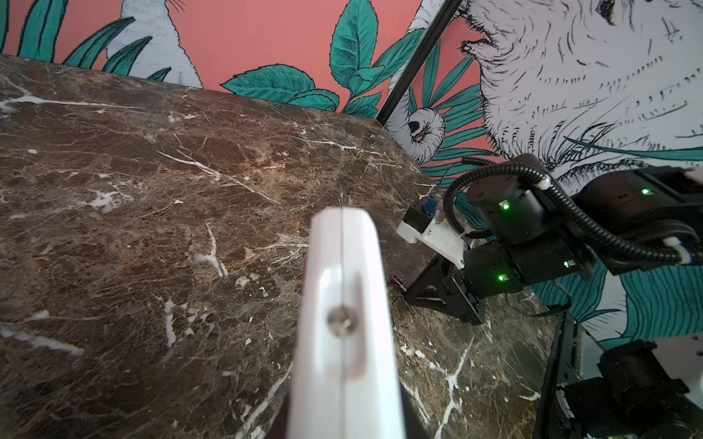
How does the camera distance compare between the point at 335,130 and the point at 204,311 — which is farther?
the point at 335,130

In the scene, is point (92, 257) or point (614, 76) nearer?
point (92, 257)

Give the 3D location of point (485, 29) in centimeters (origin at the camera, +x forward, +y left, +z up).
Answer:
(65.7, -37.7, 45.5)

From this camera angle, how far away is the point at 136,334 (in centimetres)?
20.3

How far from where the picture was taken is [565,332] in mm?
541

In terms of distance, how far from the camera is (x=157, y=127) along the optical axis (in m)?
0.354

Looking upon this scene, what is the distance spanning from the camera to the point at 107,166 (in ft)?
0.918

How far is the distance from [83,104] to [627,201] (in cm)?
60.3

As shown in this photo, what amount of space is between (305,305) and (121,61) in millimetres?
548

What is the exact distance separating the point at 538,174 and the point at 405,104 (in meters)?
0.708

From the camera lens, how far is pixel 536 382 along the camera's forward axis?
1.310 ft

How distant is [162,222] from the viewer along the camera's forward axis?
27.2cm

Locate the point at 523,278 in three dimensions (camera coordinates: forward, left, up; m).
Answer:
(0.265, -0.193, -0.068)

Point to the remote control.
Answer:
[343, 342]

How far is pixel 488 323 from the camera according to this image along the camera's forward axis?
17.18 inches

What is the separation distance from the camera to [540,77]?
0.589 meters

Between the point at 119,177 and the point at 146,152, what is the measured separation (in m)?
0.051

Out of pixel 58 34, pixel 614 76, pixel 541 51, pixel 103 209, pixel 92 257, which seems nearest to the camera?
pixel 92 257
